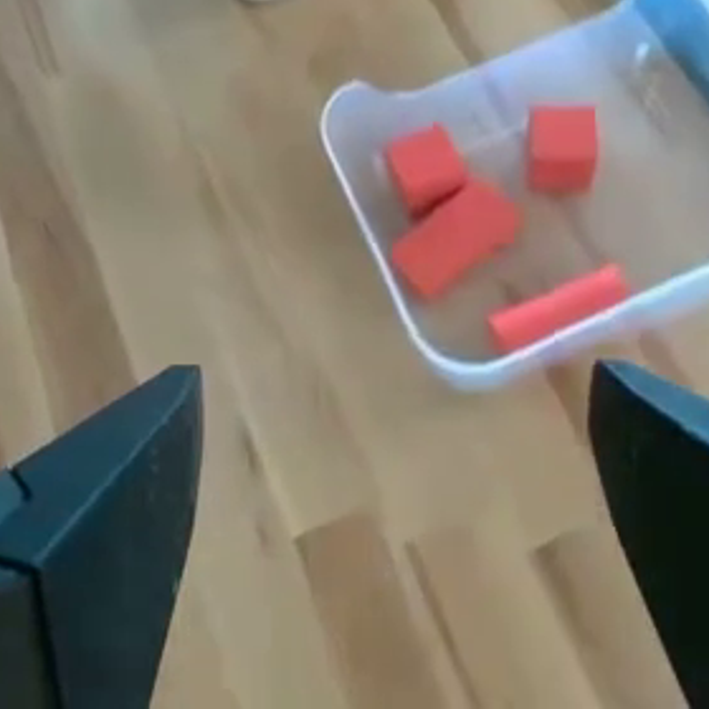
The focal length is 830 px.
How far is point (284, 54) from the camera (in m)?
0.472
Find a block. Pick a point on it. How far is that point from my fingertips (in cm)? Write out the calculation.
Where the fingertips would meet: at (407, 397), depth ≈ 10.9 cm
Block: at (472, 226), depth ≈ 39.2 cm
Forward = object depth − fingertip depth = 39.2 − 10.9 = 28.3 cm
Right of the fingertips ≈ 5.8 cm
Down from the fingertips ≈ -3.3 cm
Distance = √(forward² + right² + down²) = √(28.3² + 5.8² + (-3.3)²) = 29.1 cm
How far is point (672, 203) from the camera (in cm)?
40.3
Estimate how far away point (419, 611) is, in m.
0.346
